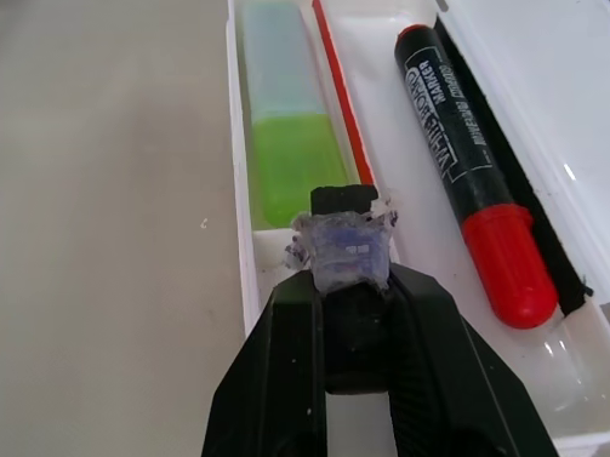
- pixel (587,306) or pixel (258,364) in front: Pixel (258,364)
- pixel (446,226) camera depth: 15.9 cm
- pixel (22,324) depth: 14.1 cm
